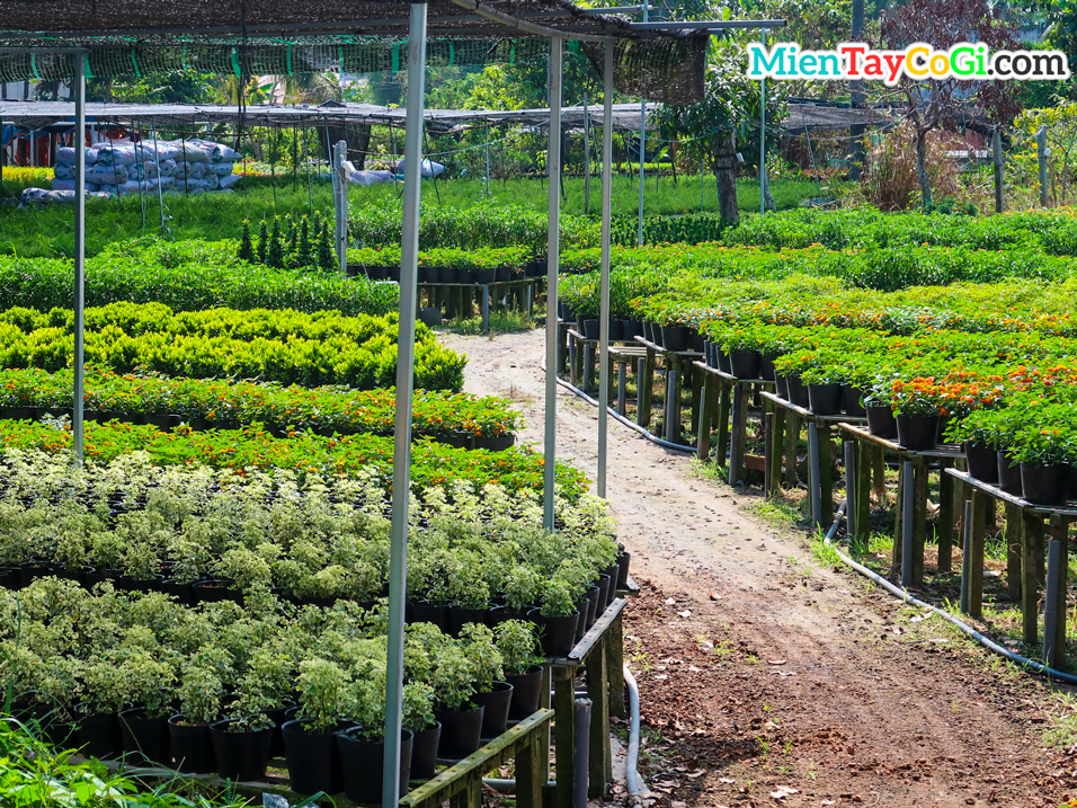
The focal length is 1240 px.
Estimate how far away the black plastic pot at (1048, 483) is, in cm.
639.1
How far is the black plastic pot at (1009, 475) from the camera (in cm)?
665.6
